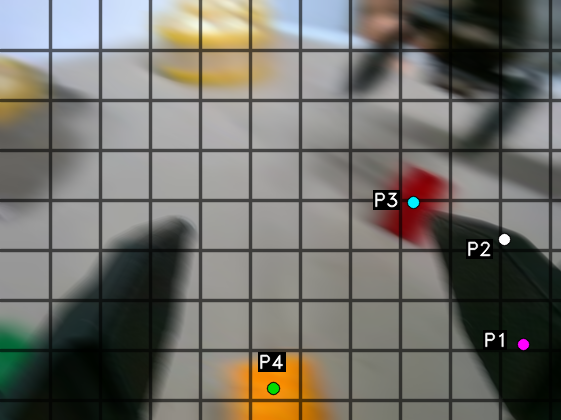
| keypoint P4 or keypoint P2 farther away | keypoint P4 |
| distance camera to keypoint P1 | 6.4cm |
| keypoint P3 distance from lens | 22.4cm |
